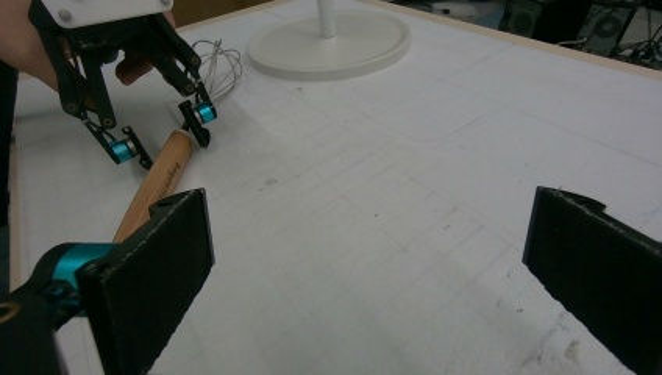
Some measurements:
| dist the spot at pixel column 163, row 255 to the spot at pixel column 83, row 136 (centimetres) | 33.4 |
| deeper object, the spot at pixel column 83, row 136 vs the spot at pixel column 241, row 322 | spot at pixel column 83, row 136 |
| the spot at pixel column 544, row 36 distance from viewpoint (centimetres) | 144.2 |
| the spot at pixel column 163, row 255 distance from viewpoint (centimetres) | 7.0 |
